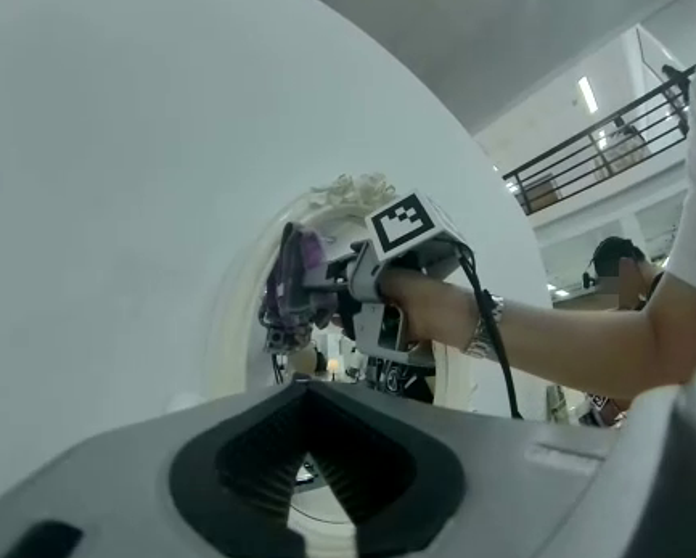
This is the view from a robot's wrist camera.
<question>Is the spot at pixel (x=201, y=89) farther from the camera than the spot at pixel (x=404, y=298), or is it the other way around? Answer in JSON.</question>
<answer>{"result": "spot at pixel (x=201, y=89)"}</answer>
<question>Report the depth value at the spot at pixel (x=460, y=63). In millimetres, please. Answer in JSON.</question>
<answer>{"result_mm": 3134}</answer>
<question>Give me the depth of the spot at pixel (x=407, y=262). In millimetres, please. Answer in JSON.</question>
<answer>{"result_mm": 250}</answer>
<question>Which is the far one, the spot at pixel (x=307, y=129) or the spot at pixel (x=401, y=315)? Answer in JSON.</question>
<answer>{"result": "spot at pixel (x=307, y=129)"}</answer>
<question>Camera distance of the spot at pixel (x=100, y=198) in millimetres? Answer in JSON.</question>
<answer>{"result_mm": 205}</answer>
<question>If you measured straight from the spot at pixel (x=407, y=262) to the spot at pixel (x=201, y=89) with a ruler, what would you get in millimetres? Answer in JSON.</question>
<answer>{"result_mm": 475}</answer>
<question>What's the as-the-crow-flies distance from the spot at pixel (x=460, y=63) to the spot at pixel (x=100, y=198) in millimetres? Answer in JSON.</question>
<answer>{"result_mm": 5047}</answer>
